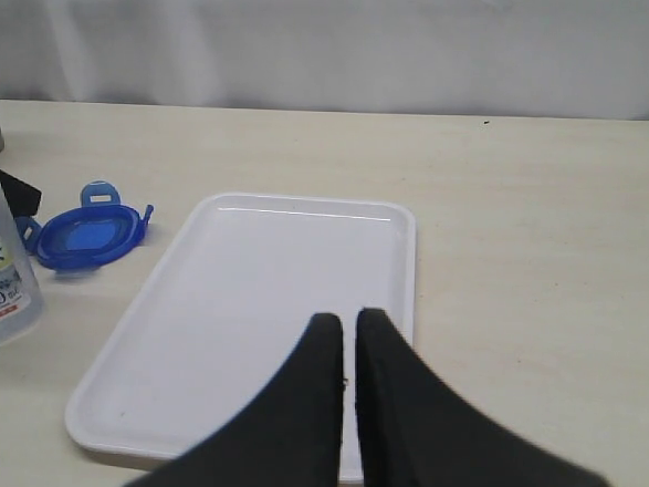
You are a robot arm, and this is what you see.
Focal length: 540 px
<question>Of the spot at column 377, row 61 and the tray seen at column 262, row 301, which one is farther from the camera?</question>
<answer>The spot at column 377, row 61.</answer>
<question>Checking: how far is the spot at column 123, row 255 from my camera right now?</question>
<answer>471 millimeters.</answer>
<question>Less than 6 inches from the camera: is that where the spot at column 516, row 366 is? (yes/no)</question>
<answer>No.</answer>
